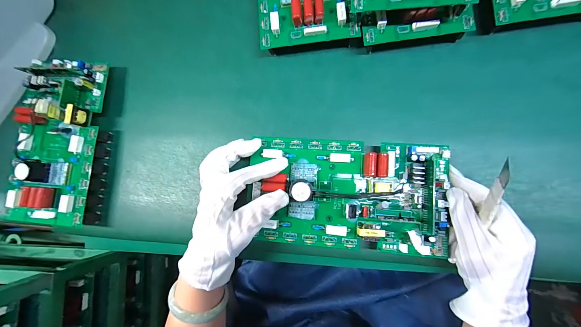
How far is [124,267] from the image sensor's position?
483 millimetres

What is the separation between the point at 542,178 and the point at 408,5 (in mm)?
254

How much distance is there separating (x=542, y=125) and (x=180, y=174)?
1.516 ft

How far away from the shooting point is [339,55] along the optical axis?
1.090 ft

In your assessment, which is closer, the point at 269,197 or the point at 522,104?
the point at 269,197

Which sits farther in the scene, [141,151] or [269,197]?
[141,151]

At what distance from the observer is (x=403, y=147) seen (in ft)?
0.949

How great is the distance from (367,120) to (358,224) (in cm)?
13.8

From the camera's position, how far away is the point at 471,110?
31.3 centimetres

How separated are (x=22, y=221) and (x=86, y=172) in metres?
0.108

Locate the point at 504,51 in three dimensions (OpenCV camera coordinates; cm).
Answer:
(26.4, -13.8, 30.7)

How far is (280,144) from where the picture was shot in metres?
0.308

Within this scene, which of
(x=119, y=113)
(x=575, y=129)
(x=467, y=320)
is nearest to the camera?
(x=467, y=320)

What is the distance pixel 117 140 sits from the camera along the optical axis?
0.367 meters

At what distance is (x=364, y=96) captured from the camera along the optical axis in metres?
0.333

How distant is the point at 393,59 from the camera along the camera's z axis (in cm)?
32.8

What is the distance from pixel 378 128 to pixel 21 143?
484 millimetres

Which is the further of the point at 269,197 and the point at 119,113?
the point at 119,113

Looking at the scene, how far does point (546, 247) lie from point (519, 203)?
56 millimetres

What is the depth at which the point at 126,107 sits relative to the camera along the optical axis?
0.370m

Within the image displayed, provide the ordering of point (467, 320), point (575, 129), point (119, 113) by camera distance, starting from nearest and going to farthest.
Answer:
point (467, 320) < point (575, 129) < point (119, 113)

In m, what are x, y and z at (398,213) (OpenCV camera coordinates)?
(0.123, 0.057, 0.284)

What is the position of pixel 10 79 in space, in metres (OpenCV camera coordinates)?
(-0.425, -0.128, 0.378)
